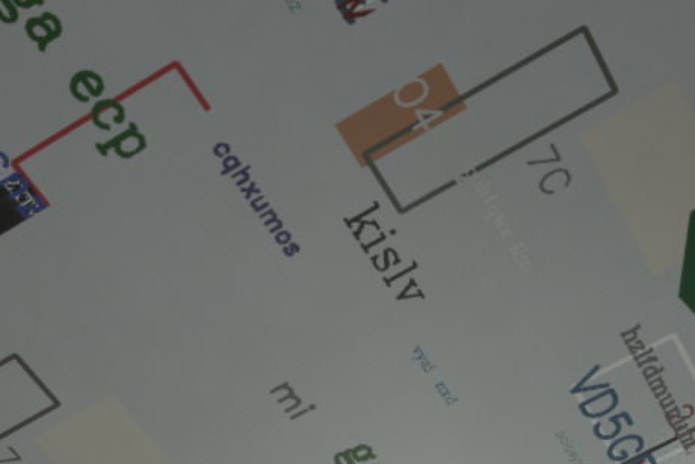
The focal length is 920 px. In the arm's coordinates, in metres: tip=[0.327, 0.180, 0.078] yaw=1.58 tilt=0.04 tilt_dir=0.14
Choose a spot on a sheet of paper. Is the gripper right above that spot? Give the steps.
Sheet of paper: pixel (244, 98)
Going straight down, the gripper lands at: (218, 163)
Error right in the image: about 0.004 m
Error up in the image: about 0.010 m
Image right, in the arm's axes = (cos(yaw), sin(yaw)) = (cos(1.58), sin(1.58)) = (-0.009, 1.000)
Image up, in the arm's axes = (-sin(yaw), cos(yaw)) = (-1.000, -0.009)
Move = error right * image right + error up * image up = 0.004 * (-0.009, 1.000) + 0.010 * (-1.000, -0.009) = (-0.010, 0.004) m
Target = tip + move = (0.327, 0.180) + (-0.010, 0.004) = (0.317, 0.184) m
Length of the move = sqrt((-0.010)^2 + 0.004^2) = 0.011 m
Lined up (within 0.02 m)? 0.011 < 0.02, so yes
